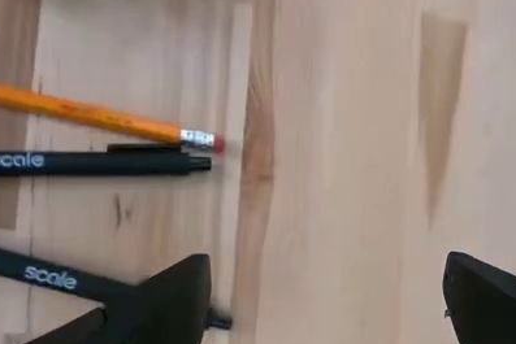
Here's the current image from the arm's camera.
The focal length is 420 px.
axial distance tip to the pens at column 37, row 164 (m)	0.060
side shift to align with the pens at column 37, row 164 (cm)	11.1 left
